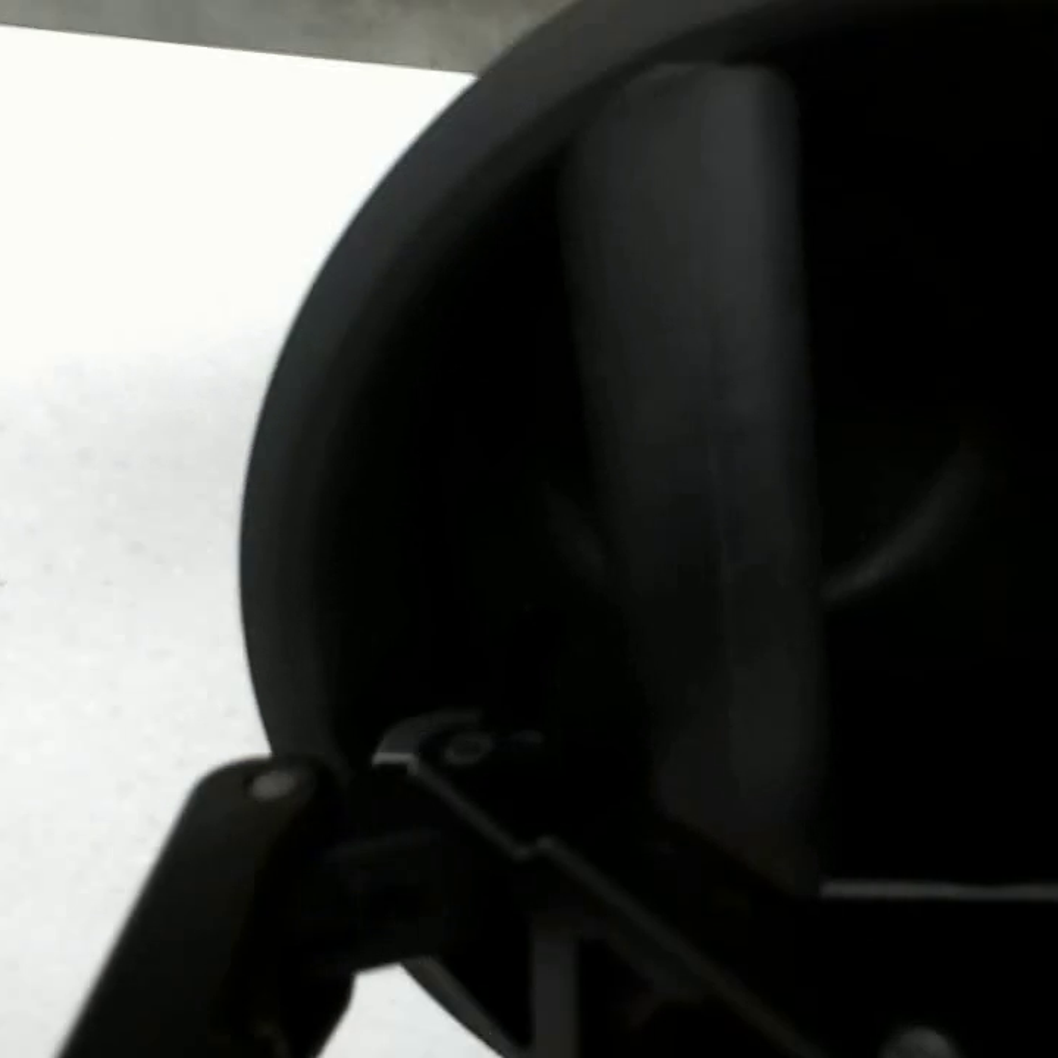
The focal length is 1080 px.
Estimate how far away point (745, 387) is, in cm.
11.8
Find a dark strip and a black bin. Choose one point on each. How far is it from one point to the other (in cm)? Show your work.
Dark strip: pixel (698, 366), depth ≈ 11.6 cm
Black bin: pixel (301, 443), depth ≈ 13.4 cm
Offset across the image ≈ 4.9 cm
Depth offset = 13.4 − 11.6 = 1.8 cm
Distance = √(offset across the image² + depth offset²) = √(4.9² + 1.8²) = 5.2 cm
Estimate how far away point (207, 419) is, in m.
0.27
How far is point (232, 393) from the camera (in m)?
0.26
